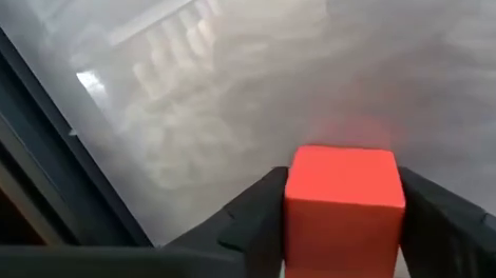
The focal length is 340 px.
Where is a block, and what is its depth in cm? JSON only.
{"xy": [343, 202], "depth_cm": 8.3}
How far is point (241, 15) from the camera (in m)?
0.100
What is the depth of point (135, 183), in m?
0.129
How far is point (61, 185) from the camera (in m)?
0.121
